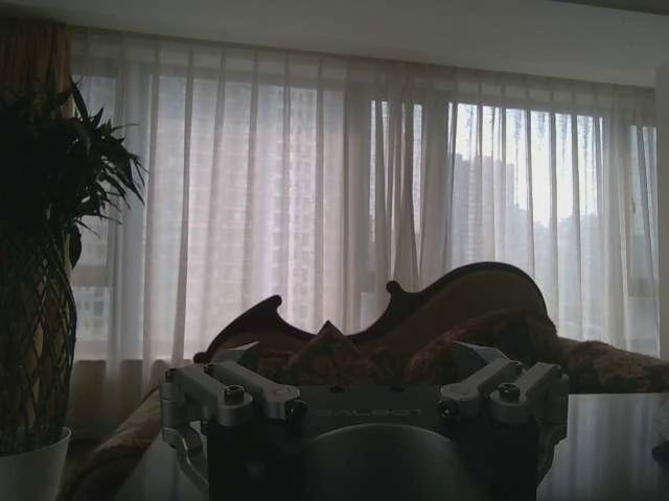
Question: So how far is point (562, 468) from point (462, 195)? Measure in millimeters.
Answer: Around 2381 millimeters.

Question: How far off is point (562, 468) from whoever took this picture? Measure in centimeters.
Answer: Around 43.2 centimeters.

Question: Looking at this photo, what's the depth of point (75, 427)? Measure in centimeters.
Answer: Around 225.5 centimeters.

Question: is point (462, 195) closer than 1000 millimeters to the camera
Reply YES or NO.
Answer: NO.

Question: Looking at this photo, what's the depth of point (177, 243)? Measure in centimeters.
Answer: Around 236.0 centimeters.

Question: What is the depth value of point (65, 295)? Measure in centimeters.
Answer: Around 163.7 centimeters.

